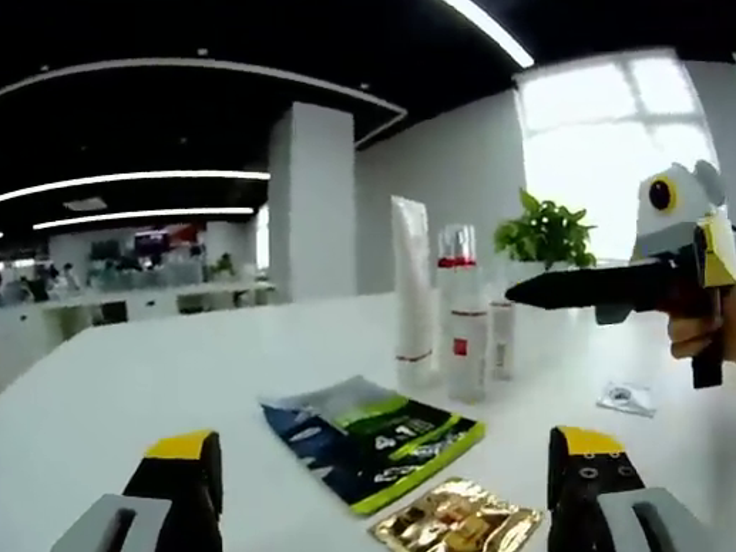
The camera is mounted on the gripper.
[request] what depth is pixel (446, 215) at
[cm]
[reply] 285.9
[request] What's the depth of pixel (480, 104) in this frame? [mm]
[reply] 2457
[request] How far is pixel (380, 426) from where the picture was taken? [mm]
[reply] 209
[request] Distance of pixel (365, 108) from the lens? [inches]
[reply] 116.9
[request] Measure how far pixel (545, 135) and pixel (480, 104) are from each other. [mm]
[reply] 763
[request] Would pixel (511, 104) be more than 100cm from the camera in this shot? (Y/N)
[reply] Y
